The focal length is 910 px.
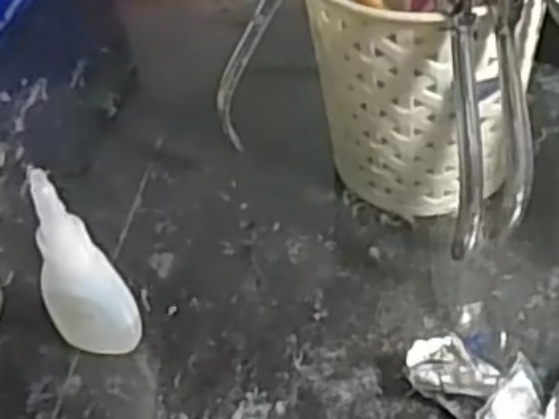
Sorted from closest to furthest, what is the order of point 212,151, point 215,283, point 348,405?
point 348,405 < point 215,283 < point 212,151

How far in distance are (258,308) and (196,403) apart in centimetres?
4.8

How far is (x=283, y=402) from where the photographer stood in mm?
339

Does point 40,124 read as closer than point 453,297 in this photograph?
No

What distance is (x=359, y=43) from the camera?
337 millimetres

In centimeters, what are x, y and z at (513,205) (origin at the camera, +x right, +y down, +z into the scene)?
(8.8, -0.1, 33.9)

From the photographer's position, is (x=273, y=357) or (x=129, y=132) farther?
(x=129, y=132)

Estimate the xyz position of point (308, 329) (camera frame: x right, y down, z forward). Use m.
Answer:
(0.012, 0.047, 0.361)

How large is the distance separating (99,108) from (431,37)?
0.675 feet

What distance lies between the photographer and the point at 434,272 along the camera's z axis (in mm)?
374

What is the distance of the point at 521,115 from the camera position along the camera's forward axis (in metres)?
0.323

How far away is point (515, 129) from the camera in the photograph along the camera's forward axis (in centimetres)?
32.4

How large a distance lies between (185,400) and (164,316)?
42 mm

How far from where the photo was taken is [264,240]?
39.5cm

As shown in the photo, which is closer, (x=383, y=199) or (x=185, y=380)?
(x=185, y=380)

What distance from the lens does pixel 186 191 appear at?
0.426m

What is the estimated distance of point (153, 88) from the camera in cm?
47.3

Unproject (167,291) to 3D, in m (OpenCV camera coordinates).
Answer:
(-0.046, 0.034, 0.382)

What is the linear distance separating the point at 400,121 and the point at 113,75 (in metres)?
0.190

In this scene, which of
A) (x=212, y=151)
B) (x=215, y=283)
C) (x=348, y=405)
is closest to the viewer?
(x=348, y=405)

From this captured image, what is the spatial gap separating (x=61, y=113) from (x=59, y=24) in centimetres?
8.2

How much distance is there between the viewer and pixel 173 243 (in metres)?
0.401

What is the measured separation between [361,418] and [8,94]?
0.266m
